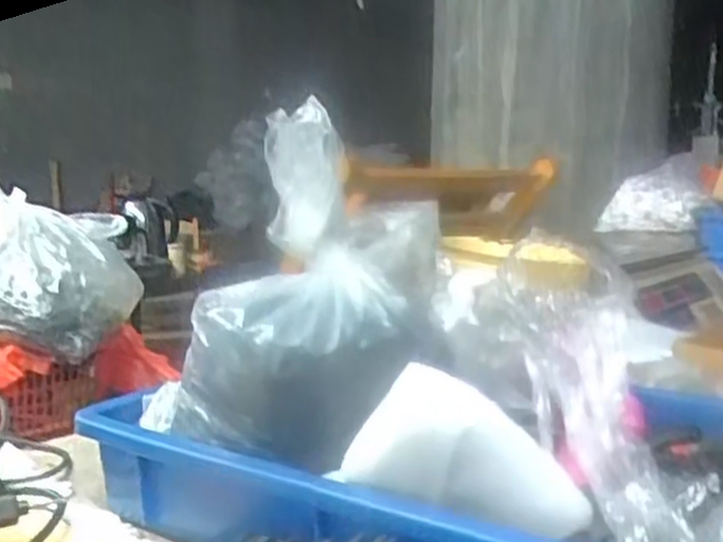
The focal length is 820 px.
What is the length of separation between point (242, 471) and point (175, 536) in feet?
0.358

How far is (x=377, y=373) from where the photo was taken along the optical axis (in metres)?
0.486

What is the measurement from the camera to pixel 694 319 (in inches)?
45.03

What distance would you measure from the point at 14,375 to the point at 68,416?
0.454 feet

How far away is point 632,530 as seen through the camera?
1.434 ft

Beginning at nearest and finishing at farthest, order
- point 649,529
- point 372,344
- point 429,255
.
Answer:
point 649,529 → point 372,344 → point 429,255

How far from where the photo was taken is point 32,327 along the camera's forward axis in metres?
0.902

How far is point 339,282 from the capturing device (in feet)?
1.758

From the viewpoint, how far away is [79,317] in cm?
92.6

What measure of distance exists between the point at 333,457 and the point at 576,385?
0.156 m

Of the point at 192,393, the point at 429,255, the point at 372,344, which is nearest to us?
the point at 372,344

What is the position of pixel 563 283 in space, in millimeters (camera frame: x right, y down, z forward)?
(115, 7, 471)

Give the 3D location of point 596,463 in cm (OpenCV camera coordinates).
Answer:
(12.7, 10.4, 44.7)

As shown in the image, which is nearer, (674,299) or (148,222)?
(674,299)

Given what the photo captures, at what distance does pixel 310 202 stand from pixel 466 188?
752mm

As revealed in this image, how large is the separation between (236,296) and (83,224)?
56.4cm

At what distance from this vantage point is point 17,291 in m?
0.895

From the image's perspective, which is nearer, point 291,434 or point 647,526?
point 647,526

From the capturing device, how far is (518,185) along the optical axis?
131.6 centimetres

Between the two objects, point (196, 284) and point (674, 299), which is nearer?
point (674, 299)

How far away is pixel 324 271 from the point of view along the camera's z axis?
0.541m

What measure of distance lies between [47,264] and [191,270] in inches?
52.54

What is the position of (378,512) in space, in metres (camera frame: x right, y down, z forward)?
(0.009, 0.125, 0.425)
